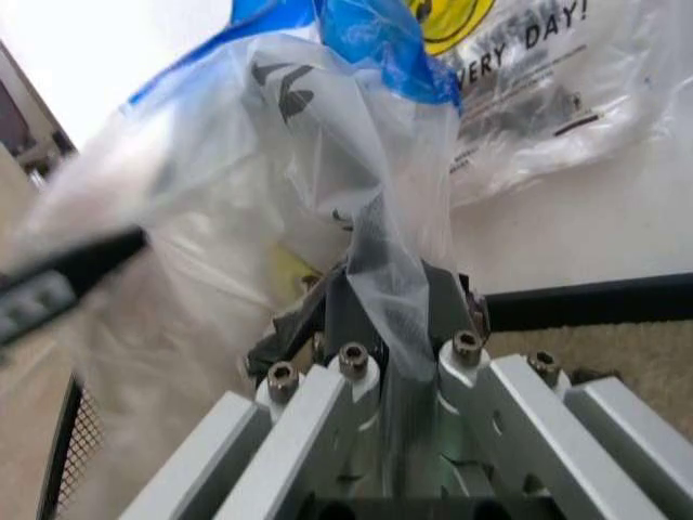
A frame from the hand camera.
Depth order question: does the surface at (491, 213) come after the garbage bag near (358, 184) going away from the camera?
yep
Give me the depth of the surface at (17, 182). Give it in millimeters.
1708 mm
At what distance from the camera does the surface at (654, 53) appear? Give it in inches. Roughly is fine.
12 in
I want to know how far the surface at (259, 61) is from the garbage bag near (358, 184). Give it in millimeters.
53 mm
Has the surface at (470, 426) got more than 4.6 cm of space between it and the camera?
yep
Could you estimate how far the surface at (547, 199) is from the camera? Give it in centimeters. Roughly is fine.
40 cm
